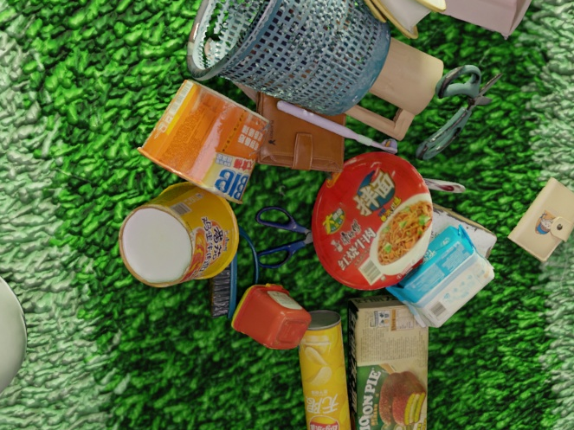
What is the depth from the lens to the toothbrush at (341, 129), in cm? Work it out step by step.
Opposite edges: (276, 106), (397, 148)
Physical size across the line of sight ≈ 17.6 cm
Apparent size = √((397 - 276)² + (148 - 106)²) = 128 px
Focal length ≈ 790 px
Depth = focal length · physical size / apparent size = 790 · 17.6 / 128 = 108.6 cm
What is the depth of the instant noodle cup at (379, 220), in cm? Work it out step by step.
Opposite edges: (369, 152), (369, 290)
Physical size across the line of sight ≈ 19.4 cm
Apparent size = 290 - 152 = 138 px
Depth = focal length · physical size / apparent size = 790 · 19.4 / 138 = 111.1 cm
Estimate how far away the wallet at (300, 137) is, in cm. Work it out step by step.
Opposite edges: (260, 147), (344, 146)
Physical size across the line of sight ≈ 11.6 cm
Apparent size = √((344 - 260)² + (147 - 146)²) = 84 px
Depth = focal length · physical size / apparent size = 790 · 11.6 / 84 = 109.1 cm
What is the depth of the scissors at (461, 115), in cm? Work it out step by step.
Opposite edges: (465, 65), (430, 158)
Physical size across the line of sight ≈ 13.9 cm
Apparent size = √((465 - 430)² + (158 - 65)²) = 99 px
Depth = focal length · physical size / apparent size = 790 · 13.9 / 99 = 110.9 cm
